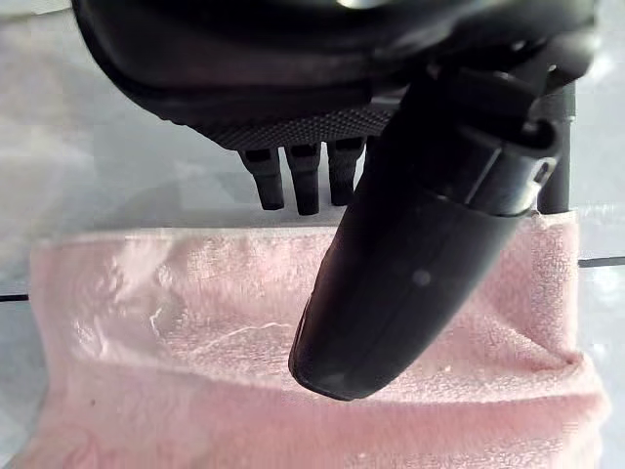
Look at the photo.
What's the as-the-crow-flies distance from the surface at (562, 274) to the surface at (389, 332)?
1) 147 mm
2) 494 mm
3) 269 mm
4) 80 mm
1
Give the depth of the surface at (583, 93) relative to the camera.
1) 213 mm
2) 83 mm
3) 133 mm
1
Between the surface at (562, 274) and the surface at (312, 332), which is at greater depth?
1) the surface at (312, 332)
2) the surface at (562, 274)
2
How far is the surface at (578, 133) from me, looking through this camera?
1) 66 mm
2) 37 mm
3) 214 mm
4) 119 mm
3
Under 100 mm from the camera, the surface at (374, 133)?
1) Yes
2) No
1
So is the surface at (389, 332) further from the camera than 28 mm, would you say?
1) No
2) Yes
2
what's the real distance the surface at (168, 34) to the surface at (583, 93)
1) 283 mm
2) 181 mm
1
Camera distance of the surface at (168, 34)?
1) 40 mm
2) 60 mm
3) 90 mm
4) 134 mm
1
